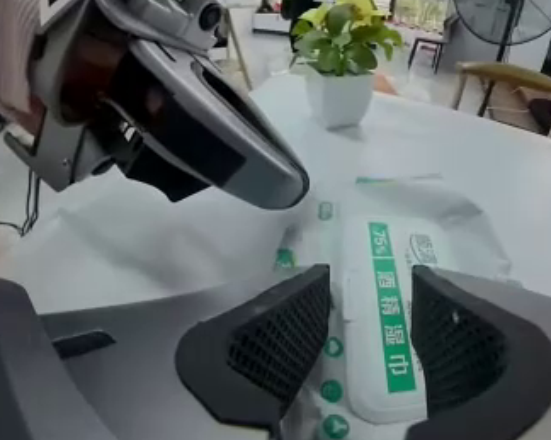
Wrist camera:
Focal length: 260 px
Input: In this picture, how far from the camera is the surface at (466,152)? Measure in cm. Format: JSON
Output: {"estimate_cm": 22.7}
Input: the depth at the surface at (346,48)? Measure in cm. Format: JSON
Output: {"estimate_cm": 20.6}
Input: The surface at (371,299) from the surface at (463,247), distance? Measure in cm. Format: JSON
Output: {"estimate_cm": 6.3}
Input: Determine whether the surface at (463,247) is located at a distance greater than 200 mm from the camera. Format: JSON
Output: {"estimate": false}
